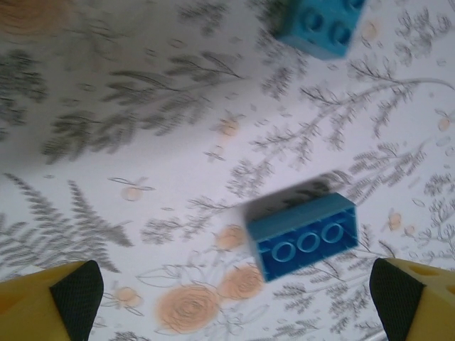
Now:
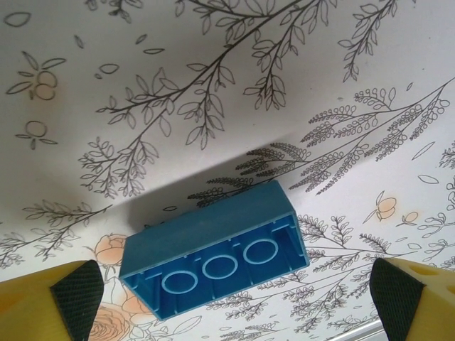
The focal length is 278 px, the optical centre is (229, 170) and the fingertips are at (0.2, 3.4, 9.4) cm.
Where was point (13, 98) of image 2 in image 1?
[212, 132]
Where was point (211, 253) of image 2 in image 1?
[305, 230]
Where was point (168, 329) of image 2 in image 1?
[243, 318]
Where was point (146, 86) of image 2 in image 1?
[278, 132]
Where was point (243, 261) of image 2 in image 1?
[321, 239]
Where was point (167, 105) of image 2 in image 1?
[286, 144]
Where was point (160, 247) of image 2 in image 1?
[275, 226]
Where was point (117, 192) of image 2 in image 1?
[245, 194]
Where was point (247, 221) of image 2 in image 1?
[328, 209]
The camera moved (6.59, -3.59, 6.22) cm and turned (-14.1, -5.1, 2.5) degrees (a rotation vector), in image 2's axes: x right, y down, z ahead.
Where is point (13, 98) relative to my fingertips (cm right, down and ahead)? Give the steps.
Same point in image 1: (212, 132)
Lens distortion: small
Without the rotation = (212, 132) rotated by (14.1, 5.1, -2.5) degrees = (233, 59)
Parallax in x = 233 - 13 = 220 px
Pixels from centre = 233 - 229 = 4 px
Depth = (focal length * move right - pixels from centre * move ahead) / parallax = (278 * 6.59 - 4 * 6.22) / 220 = (1832.02 - 24.88) / 220 = 1807.14 / 220 = 8.2 cm
Right of the camera = (x - centre x) * depth / focal length = (13 - 229) * 8.2 / 278 = -6.4 cm
Down from the camera = (y - centre y) * depth / focal length = (98 - 170) * 8.2 / 278 = -2.1 cm
From the fingertips = (right, down, depth) - fingertips = (-6.4, -2.1, 8.2) - (0.2, 3.4, 9.4) = (-6.6, -5.5, -1.2) cm
If I closed now, would that point be between the fingertips? no
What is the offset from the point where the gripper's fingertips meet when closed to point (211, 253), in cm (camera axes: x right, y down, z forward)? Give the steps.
Same point in image 1: (305, 230)
Lens distortion: small
Without the rotation = (305, 230) rotated by (14.1, 5.1, -2.5) degrees = (332, 157)
Parallax in x = 332 - 211 = 121 px
Pixels from centre = 332 - 229 = 103 px
Depth = (focal length * move right - pixels from centre * move ahead) / parallax = (278 * 6.59 - 103 * 6.22) / 121 = (1832.02 - 640.66) / 121 = 1191.36 / 121 = 9.8 cm
Right of the camera = (x - centre x) * depth / focal length = (211 - 229) * 9.8 / 278 = -0.6 cm
Down from the camera = (y - centre y) * depth / focal length = (253 - 170) * 9.8 / 278 = 2.9 cm
From the fingertips = (right, down, depth) - fingertips = (-0.6, 2.9, 9.8) - (0.2, 3.4, 9.4) = (-0.8, -0.5, 0.4) cm
If I closed now, would that point be between the fingertips? maybe
